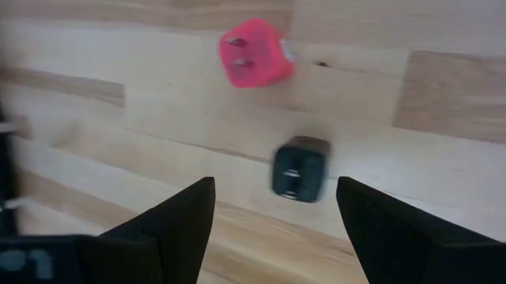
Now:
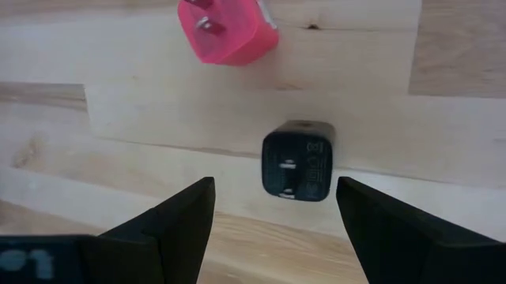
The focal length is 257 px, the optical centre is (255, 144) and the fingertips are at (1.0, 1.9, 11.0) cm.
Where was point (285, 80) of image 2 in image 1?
[295, 103]
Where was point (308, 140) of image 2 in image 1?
[311, 156]
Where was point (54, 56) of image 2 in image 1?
[101, 57]
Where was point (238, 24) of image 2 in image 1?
[265, 62]
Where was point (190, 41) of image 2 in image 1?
[226, 70]
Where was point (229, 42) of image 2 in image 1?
[256, 75]
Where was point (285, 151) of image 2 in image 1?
[293, 162]
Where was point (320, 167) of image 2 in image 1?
[317, 177]
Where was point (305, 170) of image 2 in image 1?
[305, 178]
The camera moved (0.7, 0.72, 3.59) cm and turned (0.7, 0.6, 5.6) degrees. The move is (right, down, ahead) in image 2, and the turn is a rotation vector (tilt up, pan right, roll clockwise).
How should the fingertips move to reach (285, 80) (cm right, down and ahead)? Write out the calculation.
In image 1: (295, 103)
Lens distortion: small
Without the rotation = (295, 103) rotated by (-0.7, -0.6, -5.6) degrees = (288, 103)
Disparity in y = 103 - 80 = 23 px
Pixels from centre = 103 - 144 = -41 px
Depth = (focal length * move down - pixels from centre * move ahead) / disparity = (257 * 0.72 - (-41) * 3.59) / 23 = (185.04 - (-147.19)) / 23 = 332.23 / 23 = 14.4 cm
Right of the camera = (x - centre x) * depth / focal length = (285 - 255) * 14.4 / 257 = 1.7 cm
Down from the camera = (y - centre y) * depth / focal length = (80 - 144) * 14.4 / 257 = -3.6 cm
Offset = (right, down, depth) - fingertips = (1.7, -3.6, 14.4) - (1.0, 1.9, 11.0) = (0.7, -5.5, 3.4) cm
Between the fingers? no
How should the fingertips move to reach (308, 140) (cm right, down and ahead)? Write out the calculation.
In image 1: (311, 156)
Lens distortion: small
Without the rotation = (311, 156) rotated by (-0.7, -0.6, -5.6) degrees = (309, 154)
Disparity in y = 154 - 140 = 14 px
Pixels from centre = 154 - 144 = 10 px
Depth = (focal length * move down - pixels from centre * move ahead) / disparity = (257 * 0.72 - 10 * 3.59) / 14 = (185.04 - 35.9) / 14 = 149.14 / 14 = 10.7 cm
Right of the camera = (x - centre x) * depth / focal length = (308 - 255) * 10.7 / 257 = 2.2 cm
Down from the camera = (y - centre y) * depth / focal length = (140 - 144) * 10.7 / 257 = -0.2 cm
Offset = (right, down, depth) - fingertips = (2.2, -0.2, 10.7) - (1.0, 1.9, 11.0) = (1.2, -2.1, -0.3) cm
Between the fingers? no
